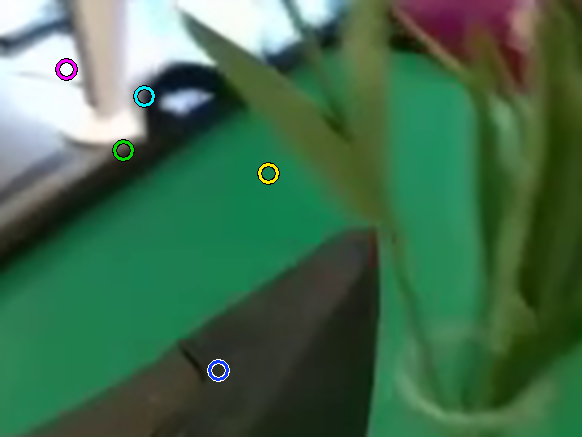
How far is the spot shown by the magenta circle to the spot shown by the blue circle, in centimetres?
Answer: roughly 293.3 cm
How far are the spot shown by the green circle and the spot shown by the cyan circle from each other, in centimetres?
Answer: It's about 8.7 cm.
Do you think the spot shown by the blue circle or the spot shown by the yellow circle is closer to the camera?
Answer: The nearer one is the spot shown by the blue circle.
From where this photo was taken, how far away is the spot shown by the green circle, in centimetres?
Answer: 68.8 cm or so.
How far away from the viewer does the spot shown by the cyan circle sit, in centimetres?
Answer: Maybe 76.1 cm.
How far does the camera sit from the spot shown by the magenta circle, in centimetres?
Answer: Roughly 290.6 cm.
